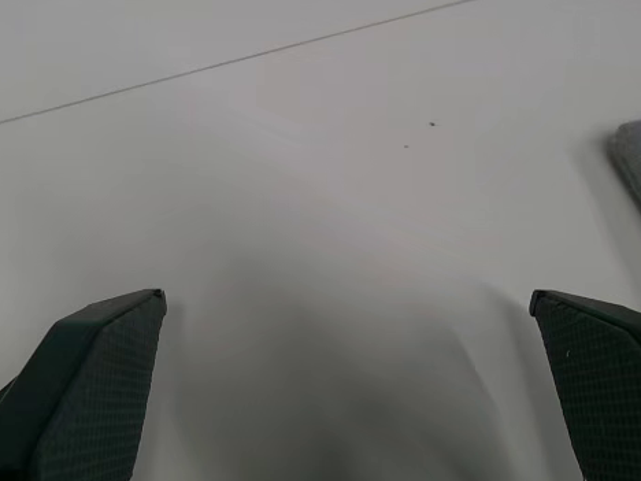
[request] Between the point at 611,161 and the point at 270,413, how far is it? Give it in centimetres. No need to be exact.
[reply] 12 centimetres.
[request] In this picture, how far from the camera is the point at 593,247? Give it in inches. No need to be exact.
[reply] 5 inches.
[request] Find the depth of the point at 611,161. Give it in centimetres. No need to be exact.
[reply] 16 centimetres.
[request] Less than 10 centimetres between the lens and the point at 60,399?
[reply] Yep.
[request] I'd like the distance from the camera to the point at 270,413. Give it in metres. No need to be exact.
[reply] 0.10 metres.
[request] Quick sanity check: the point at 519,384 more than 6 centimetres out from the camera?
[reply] Yep.
